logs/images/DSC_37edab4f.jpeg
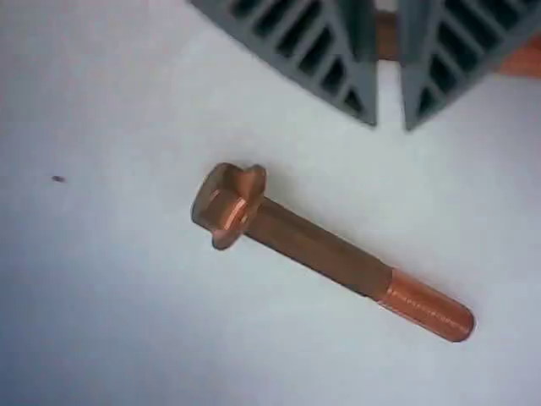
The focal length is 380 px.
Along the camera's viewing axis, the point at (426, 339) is sixteen centimetres out.
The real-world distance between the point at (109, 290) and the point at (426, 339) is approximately thirteen centimetres.
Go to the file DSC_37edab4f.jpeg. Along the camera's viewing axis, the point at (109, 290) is seventeen centimetres out.
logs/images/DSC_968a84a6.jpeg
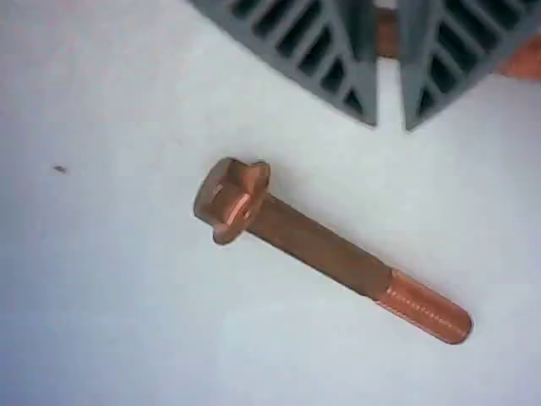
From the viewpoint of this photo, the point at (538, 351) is sixteen centimetres away.
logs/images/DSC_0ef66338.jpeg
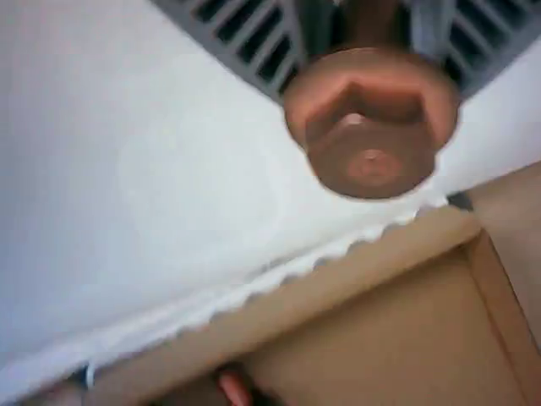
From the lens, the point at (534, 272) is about twenty-six centimetres away.
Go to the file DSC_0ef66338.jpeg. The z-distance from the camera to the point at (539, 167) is twenty-seven centimetres.
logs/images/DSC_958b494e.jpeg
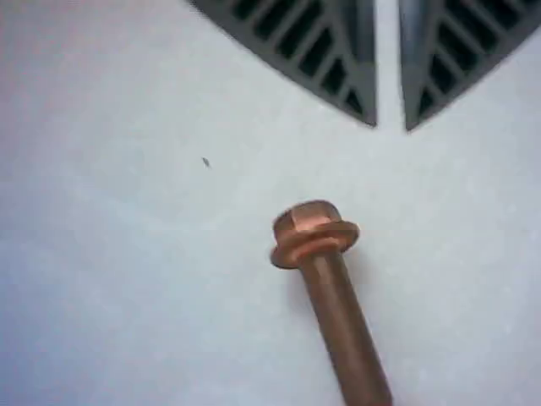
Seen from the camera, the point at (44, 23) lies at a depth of sixteen centimetres.
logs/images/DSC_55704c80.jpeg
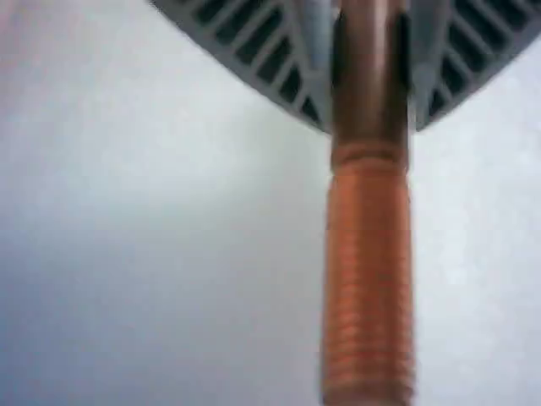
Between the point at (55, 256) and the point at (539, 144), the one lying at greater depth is the point at (55, 256).
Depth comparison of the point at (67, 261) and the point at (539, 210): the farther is the point at (67, 261).
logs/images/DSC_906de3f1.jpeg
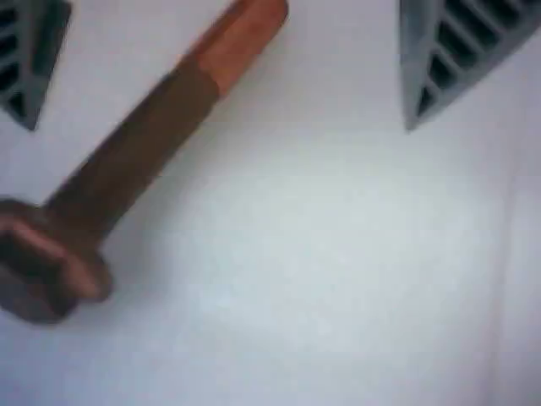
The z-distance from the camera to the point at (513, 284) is fifteen centimetres.
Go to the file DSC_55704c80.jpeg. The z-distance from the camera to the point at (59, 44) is thirteen centimetres.
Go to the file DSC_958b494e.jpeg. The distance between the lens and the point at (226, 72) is seventeen centimetres.
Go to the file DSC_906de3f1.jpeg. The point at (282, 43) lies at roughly twelve centimetres from the camera.
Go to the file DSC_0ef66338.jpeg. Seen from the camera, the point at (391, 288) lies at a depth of twenty-eight centimetres.
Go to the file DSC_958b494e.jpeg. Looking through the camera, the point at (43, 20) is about sixteen centimetres away.
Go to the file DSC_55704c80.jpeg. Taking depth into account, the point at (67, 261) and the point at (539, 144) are eighteen centimetres apart.
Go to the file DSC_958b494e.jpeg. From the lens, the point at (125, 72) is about seventeen centimetres away.
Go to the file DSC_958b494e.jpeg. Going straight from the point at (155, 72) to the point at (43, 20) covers five centimetres.
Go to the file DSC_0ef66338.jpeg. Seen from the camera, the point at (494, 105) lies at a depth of twenty-seven centimetres.
